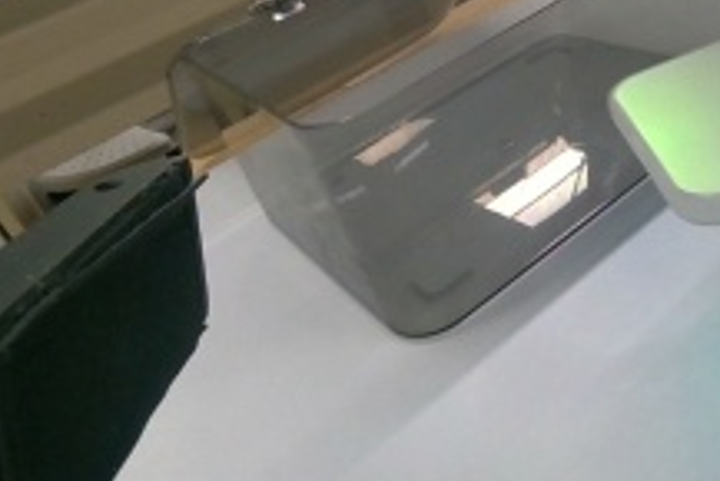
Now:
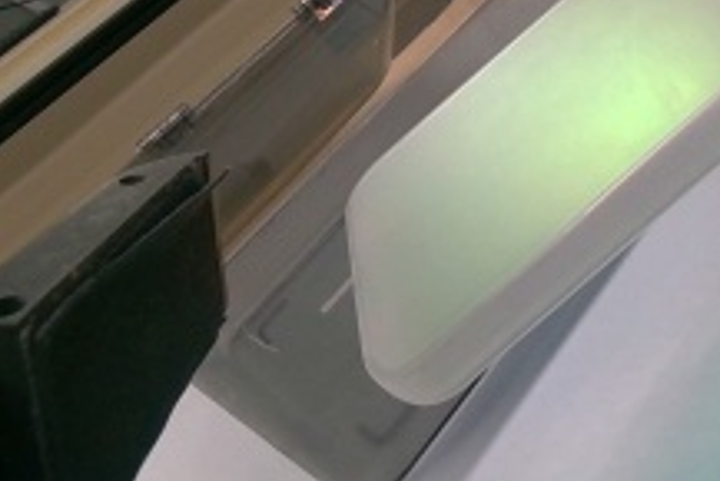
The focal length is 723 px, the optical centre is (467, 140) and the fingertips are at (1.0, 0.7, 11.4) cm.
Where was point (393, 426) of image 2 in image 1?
[445, 288]
